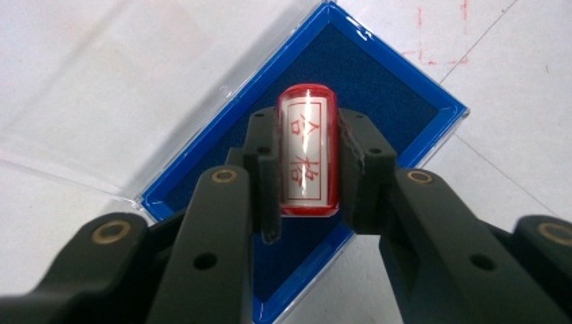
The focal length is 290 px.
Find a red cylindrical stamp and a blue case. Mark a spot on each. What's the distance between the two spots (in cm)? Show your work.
Red cylindrical stamp: at (306, 101), depth ~ 10.4 cm
Blue case: at (335, 56), depth ~ 13.9 cm
Gap in the image plane ~ 3.3 cm
Depth gap = 13.9 - 10.4 = 3.5 cm
Straight-line distance = sqrt(gap in the image plane**2 + depth gap**2) = sqrt(3.3**2 + 3.5**2) = 4.8 cm
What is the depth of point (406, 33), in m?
0.151
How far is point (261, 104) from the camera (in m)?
0.142
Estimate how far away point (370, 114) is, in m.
0.134
